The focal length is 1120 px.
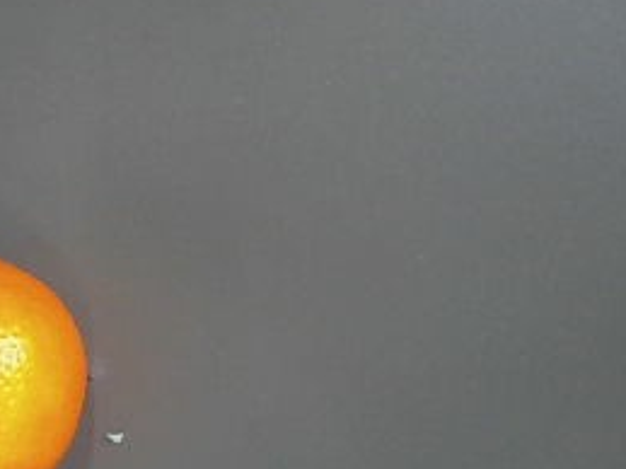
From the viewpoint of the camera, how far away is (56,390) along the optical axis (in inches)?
11.79

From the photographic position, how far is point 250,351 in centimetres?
32.8

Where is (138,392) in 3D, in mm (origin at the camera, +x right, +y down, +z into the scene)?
(-50, 46, 332)

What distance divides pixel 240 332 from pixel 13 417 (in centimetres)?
7.0

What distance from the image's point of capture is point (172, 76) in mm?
343

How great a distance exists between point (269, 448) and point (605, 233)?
115 millimetres

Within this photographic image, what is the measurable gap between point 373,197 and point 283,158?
0.029m

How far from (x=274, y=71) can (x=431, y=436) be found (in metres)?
0.118

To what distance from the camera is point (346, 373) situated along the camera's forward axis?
1.061 feet

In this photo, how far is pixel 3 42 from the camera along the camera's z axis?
1.156 feet

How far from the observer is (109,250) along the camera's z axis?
0.339 metres

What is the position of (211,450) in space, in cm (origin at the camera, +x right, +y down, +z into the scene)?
(-2.9, 6.2, 32.7)

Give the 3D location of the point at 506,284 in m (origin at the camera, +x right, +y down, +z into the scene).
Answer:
(0.056, 0.014, 0.319)

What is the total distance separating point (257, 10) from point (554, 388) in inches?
5.63

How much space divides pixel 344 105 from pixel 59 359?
10.9 cm

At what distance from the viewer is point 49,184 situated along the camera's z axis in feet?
1.130

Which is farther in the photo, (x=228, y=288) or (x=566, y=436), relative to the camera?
(x=228, y=288)

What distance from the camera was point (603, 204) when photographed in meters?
0.318

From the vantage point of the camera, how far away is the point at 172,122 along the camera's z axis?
1.118ft
